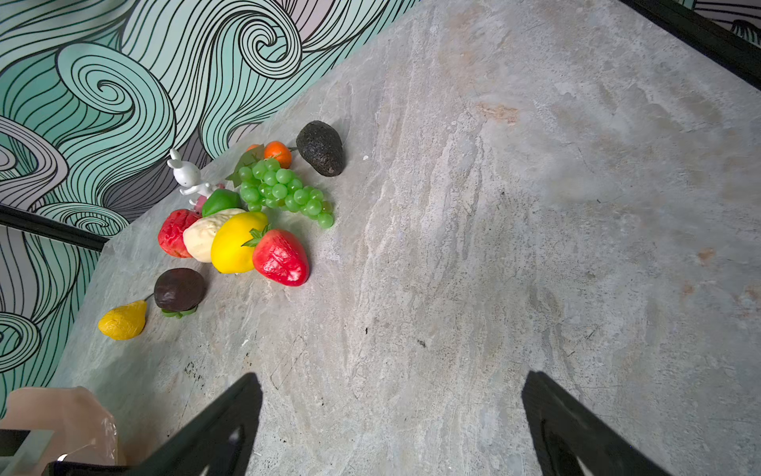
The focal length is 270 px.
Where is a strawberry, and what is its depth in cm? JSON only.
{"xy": [281, 261], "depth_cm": 31.2}
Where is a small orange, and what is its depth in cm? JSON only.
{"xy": [281, 151], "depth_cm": 41.8}
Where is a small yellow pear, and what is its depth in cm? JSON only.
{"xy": [123, 323], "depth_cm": 43.5}
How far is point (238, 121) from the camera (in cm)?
57.7
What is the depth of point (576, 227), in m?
0.215
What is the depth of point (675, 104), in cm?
21.5
